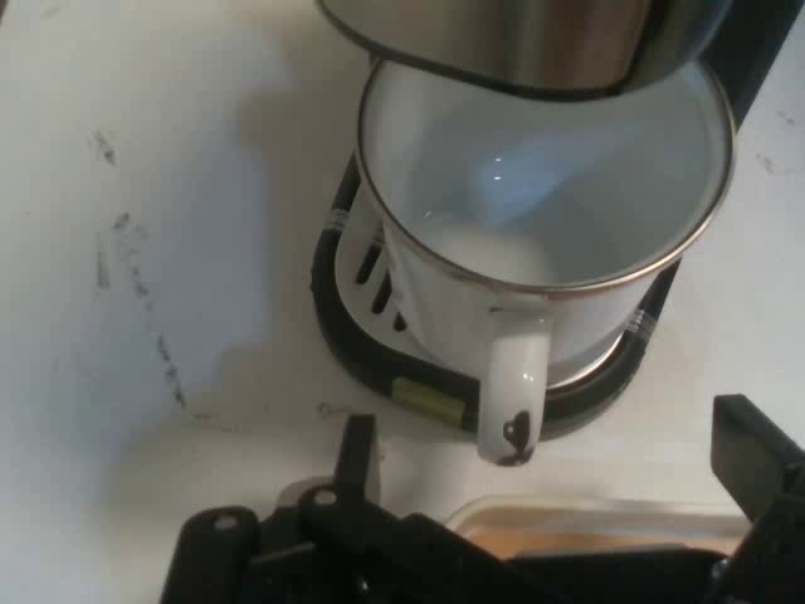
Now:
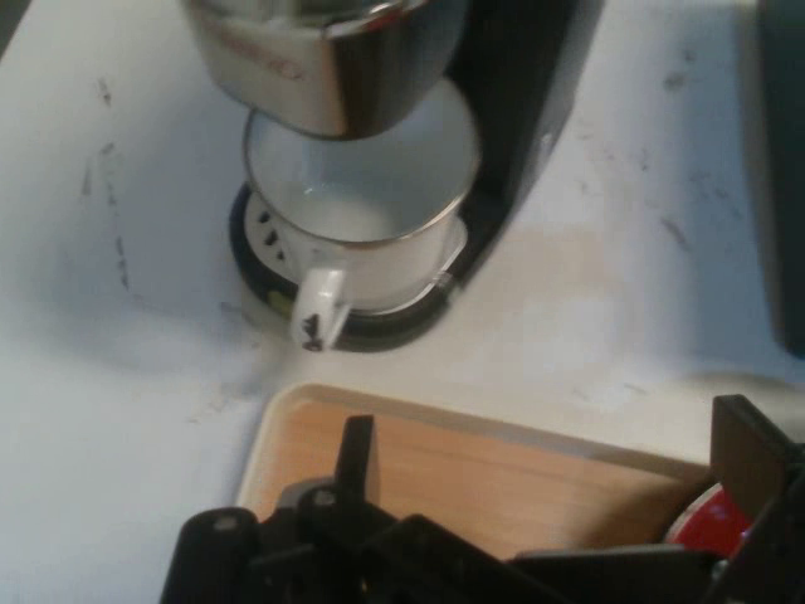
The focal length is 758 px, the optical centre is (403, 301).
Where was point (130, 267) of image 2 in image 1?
[182, 376]
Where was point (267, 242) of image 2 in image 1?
[376, 308]
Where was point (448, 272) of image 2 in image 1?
[637, 308]
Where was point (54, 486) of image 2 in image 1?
out of view
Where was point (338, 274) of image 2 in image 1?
[542, 342]
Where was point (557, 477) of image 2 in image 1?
out of view
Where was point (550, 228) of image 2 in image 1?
[737, 225]
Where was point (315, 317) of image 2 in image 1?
[522, 417]
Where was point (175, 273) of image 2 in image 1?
[246, 374]
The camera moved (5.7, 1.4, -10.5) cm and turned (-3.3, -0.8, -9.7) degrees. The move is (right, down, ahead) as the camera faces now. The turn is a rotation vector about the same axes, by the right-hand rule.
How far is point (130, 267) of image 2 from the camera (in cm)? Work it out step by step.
Match in image 1: (182, 376)
Lens distortion: small
Without the rotation = (182, 376) rotated by (3.3, 0.8, 9.7) degrees = (188, 295)
Parallax in x = 188 − 130 = 58 px
Pixels from centre = 188 − 403 = -215 px
Depth = (focal length × move right − pixels from centre × move ahead) / parallax = (758 × 5.7 − (-215) × (-10.5)) / 58 = (4320.6 − 2257.5) / 58 = 2063.1 / 58 = 35.6 cm
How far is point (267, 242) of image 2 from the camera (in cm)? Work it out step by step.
Match in image 1: (376, 308)
Lens distortion: small
Without the rotation = (376, 308) rotated by (3.3, 0.8, 9.7) degrees = (389, 261)
Parallax in x = 389 − 267 = 122 px
Pixels from centre = 389 − 403 = -14 px
Depth = (focal length × move right − pixels from centre × move ahead) / parallax = (758 × 5.7 − (-14) × (-10.5)) / 122 = (4320.6 − 147) / 122 = 4173.6 / 122 = 34.2 cm
